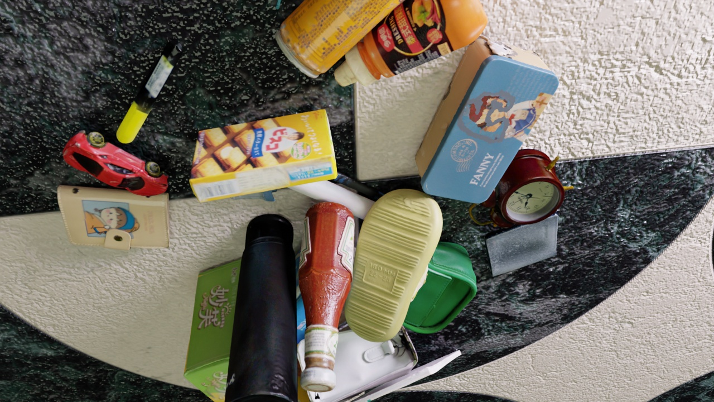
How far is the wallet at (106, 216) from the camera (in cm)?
59.5
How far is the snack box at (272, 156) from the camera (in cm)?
52.0
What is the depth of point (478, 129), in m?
0.52
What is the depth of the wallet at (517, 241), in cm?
69.3
